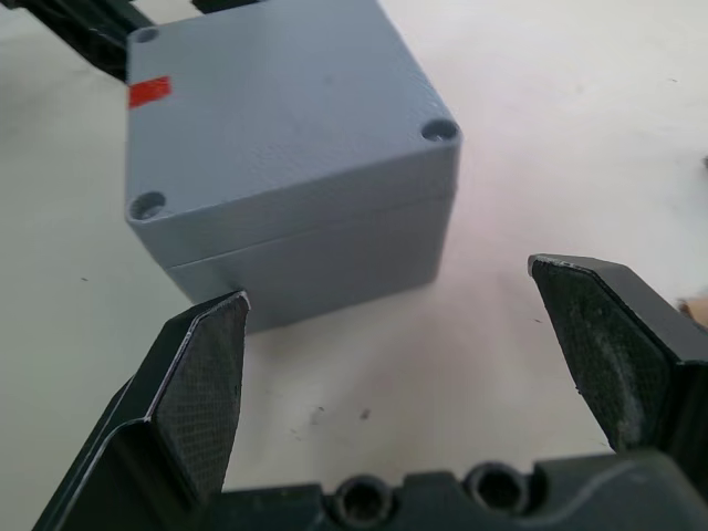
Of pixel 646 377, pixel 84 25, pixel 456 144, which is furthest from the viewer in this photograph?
pixel 84 25

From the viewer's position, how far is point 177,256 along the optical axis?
0.09 m

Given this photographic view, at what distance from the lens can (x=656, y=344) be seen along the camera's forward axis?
62 mm

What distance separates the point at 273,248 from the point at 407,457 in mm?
61

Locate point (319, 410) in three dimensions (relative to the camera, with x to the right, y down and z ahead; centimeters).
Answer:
(-0.9, 3.9, 11.3)

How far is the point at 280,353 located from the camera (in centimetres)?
12.1

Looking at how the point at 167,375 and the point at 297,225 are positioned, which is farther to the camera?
the point at 297,225

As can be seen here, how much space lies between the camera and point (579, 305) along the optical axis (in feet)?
0.27

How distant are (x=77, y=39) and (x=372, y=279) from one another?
125mm

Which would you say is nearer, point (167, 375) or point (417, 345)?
point (167, 375)

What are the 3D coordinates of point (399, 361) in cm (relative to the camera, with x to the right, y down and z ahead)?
(1.3, 2.7, 12.0)

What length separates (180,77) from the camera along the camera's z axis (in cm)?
10.7

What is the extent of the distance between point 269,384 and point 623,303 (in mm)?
85

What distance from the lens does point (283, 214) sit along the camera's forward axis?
0.09 meters

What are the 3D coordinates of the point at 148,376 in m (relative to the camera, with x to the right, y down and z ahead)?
(-0.032, 0.018, 0.067)

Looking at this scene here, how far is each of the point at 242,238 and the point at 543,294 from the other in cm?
7.0

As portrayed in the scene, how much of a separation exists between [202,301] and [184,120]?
42mm

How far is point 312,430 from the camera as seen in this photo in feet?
0.36

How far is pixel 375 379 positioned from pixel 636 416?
2.51 inches

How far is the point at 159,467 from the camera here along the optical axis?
62 millimetres

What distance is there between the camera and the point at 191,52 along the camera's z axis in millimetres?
113

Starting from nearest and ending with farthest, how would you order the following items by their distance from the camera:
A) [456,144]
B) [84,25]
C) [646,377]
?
[646,377] < [456,144] < [84,25]

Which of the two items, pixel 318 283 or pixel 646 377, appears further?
pixel 318 283
